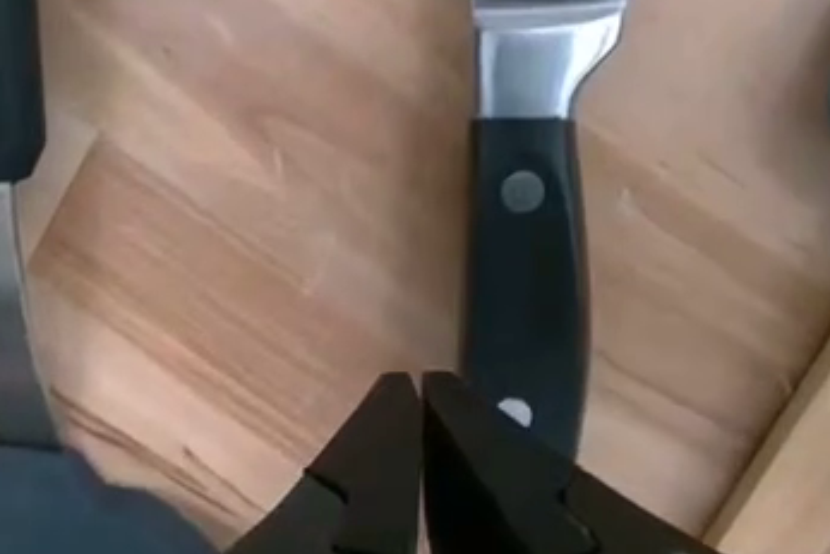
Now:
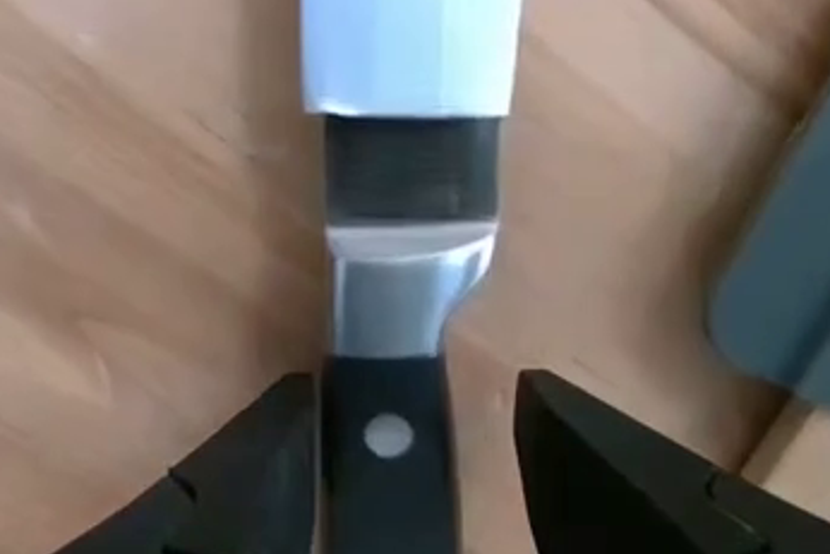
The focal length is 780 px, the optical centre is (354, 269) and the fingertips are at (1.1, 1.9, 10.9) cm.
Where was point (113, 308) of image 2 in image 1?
[290, 105]
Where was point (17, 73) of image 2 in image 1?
out of view
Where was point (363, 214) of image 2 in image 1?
out of view
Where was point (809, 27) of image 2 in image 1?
out of view
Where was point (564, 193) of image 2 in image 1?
out of view
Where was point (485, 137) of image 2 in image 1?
out of view
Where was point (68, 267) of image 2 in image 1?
[254, 69]
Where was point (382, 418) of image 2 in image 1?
[518, 176]
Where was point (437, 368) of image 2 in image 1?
[567, 131]
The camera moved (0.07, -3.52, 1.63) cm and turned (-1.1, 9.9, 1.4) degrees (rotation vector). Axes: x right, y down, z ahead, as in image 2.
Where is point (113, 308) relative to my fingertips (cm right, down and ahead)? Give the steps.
Same point in image 1: (290, 105)
Lens distortion: small
With the camera's turn undone = (290, 105) rotated by (1.1, -9.9, -1.4) degrees = (146, 87)
Disparity in y = 87 - 308 = -221 px
Pixels from centre = 87 - 269 = -182 px
Depth = (focal length * move down - pixels from centre * move ahead) / disparity = (780 * (-3.52) - (-182) * 1.63) / (-221) = (-2745.6 - (-296.66)) / (-221) = -2448.94 / (-221) = 11.1 cm
Right of the camera = (x - centre x) * depth / focal length = (113 - 354) * 11.1 / 780 = -3.4 cm
Down from the camera = (y - centre y) * depth / focal length = (308 - 269) * 11.1 / 780 = 0.6 cm
Offset = (right, down, depth) - fingertips = (-3.4, 0.6, 11.1) - (1.1, 1.9, 10.9) = (-4.5, -1.3, 0.2) cm
Between the fingers? maybe
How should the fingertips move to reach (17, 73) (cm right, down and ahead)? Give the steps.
Same point in image 1: out of view, so can't triangulate
Estimated depth ≈ 10.1 cm
Right of the camera = (x - centre x) * depth / focal length = (17 - 354) * 10.1 / 780 = -4.4 cm
Down from the camera = (y - centre y) * depth / focal length = (73 - 269) * 10.1 / 780 = -2.5 cm
Offset = (right, down, depth) - fingertips = (-4.4, -2.5, 10.1) - (1.1, 1.9, 10.9) = (-5.5, -4.4, -0.8) cm
Between the fingers? no
